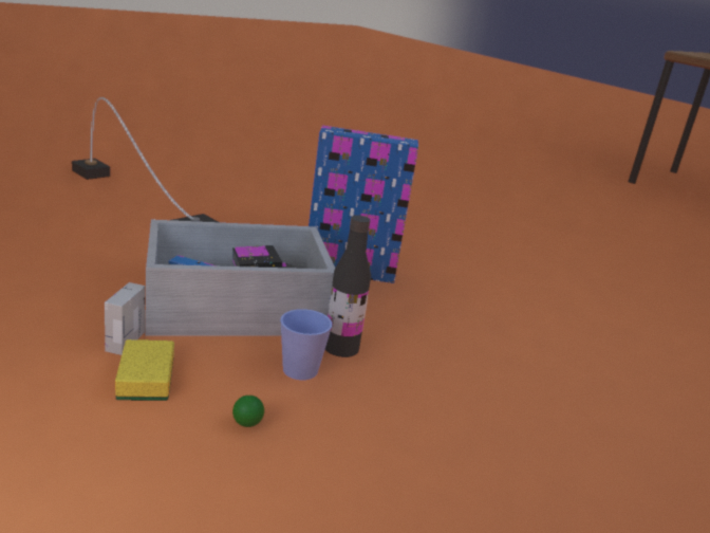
Which is the closer of the two, the sponge at [145, 370] or the spot at [160, 329]?
the sponge at [145, 370]
depth from camera for the cup at [303, 346]
[centimeters]
approximately 99.3cm
What is the distance between the camera and the box at [124, 317]? [centimeters]
approximately 100.3cm
Could you estimate how far the spot at [313, 212] is from the camera? [centimeters]
approximately 133.6cm
How much distance separates the camera from the spot at [93, 243]? [centimeters]
approximately 136.4cm
What is the distance between the camera and the spot at [162, 288]? [centimeters]
approximately 105.3cm
Does the spot at [268, 231] fall at a range of less than 200cm from the camera? (yes/no)
yes
